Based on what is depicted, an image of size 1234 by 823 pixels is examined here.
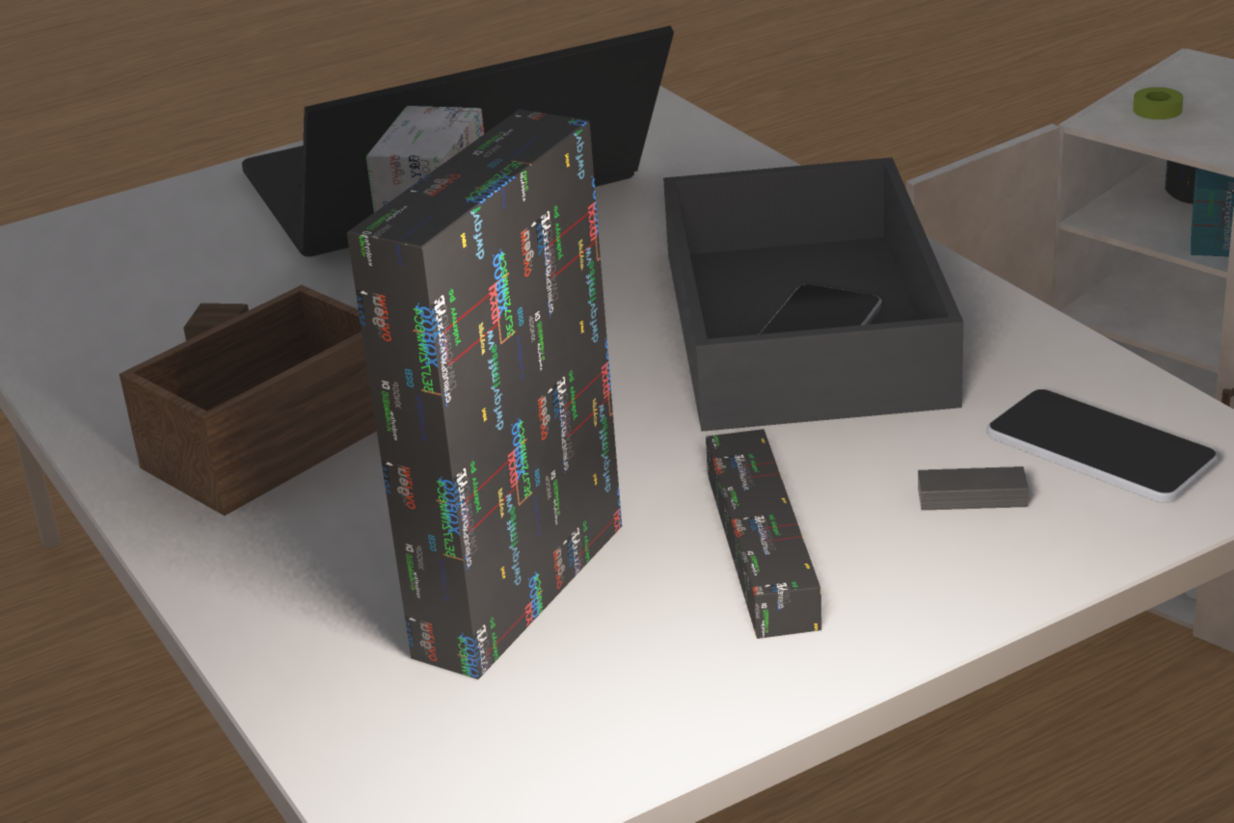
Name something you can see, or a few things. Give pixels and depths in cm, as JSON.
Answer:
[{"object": "box", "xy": [763, 535], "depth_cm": 139.0}, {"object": "block", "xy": [973, 488], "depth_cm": 145.6}]

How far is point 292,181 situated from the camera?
78.45 inches

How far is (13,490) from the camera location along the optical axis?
11.024 feet

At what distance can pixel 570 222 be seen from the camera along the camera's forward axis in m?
1.316

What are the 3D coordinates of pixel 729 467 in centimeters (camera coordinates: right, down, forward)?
(7.9, 4.0, 146.4)

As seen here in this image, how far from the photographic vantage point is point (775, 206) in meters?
1.805

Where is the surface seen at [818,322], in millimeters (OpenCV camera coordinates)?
(165, -73, 1686)

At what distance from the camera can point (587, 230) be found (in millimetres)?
1339

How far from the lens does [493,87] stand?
1.763m

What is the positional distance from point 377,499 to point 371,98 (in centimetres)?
37.5

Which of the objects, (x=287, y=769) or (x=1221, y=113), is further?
(x=1221, y=113)

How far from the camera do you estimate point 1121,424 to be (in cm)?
152.9

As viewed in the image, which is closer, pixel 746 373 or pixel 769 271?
pixel 746 373

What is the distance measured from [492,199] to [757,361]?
1.235 ft

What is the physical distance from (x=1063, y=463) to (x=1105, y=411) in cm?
7.4

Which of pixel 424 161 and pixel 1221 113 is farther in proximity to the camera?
pixel 1221 113

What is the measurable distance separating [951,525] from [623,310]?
0.413 m

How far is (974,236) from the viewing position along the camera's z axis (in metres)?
2.620
